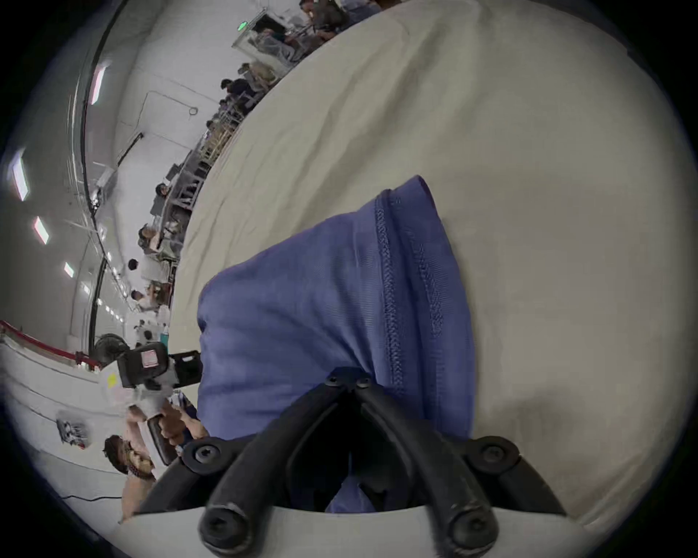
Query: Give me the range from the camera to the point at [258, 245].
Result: 0.236 m
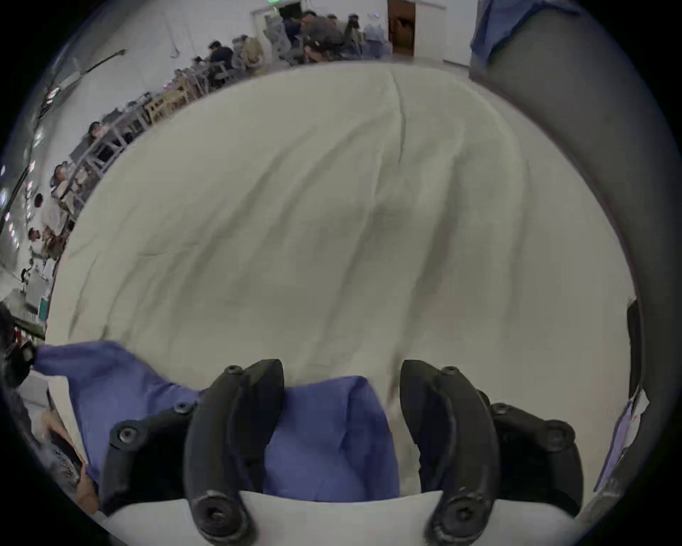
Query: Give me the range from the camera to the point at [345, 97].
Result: 0.297 m
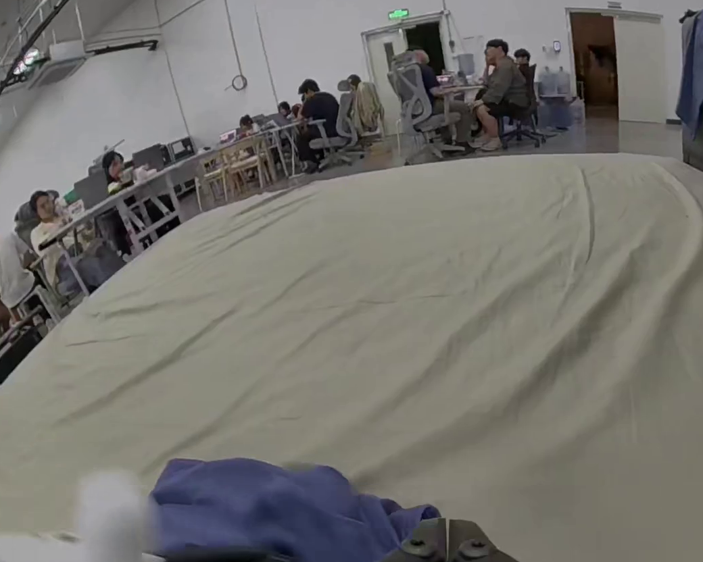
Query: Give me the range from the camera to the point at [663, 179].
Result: 0.749 m
